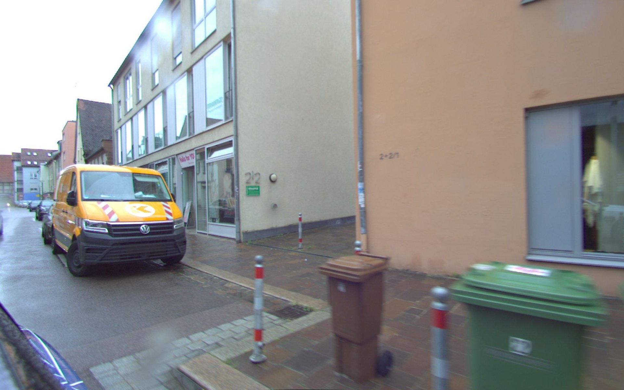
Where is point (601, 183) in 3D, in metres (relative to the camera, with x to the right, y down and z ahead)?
(4.51, -0.16, 4.96)

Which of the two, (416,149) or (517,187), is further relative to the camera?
(416,149)

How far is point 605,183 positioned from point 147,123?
1889 cm

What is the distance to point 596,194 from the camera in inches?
193

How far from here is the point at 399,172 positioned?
612 centimetres

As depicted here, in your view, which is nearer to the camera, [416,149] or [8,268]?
[416,149]

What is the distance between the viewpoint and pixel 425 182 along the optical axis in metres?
5.85

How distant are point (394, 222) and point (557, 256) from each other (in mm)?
2501

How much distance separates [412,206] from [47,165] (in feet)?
305

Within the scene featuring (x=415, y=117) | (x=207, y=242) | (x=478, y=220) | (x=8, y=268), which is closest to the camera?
(x=478, y=220)

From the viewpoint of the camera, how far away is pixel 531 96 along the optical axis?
4857 millimetres

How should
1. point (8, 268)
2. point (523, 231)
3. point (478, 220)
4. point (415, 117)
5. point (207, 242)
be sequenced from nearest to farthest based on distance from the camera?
point (523, 231), point (478, 220), point (415, 117), point (8, 268), point (207, 242)

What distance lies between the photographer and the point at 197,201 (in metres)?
12.4

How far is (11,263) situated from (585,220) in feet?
37.6

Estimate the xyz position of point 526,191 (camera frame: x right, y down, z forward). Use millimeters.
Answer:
(3331, -40, 4918)

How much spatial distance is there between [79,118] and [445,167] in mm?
43244

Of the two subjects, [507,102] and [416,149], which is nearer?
[507,102]

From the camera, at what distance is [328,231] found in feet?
39.0

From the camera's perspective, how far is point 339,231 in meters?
12.3

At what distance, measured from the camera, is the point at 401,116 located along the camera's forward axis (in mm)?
6095

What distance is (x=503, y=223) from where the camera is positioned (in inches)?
200

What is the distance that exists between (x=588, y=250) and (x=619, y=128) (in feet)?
6.29

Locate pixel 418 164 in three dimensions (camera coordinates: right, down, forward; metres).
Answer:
(2.03, -0.52, 5.91)
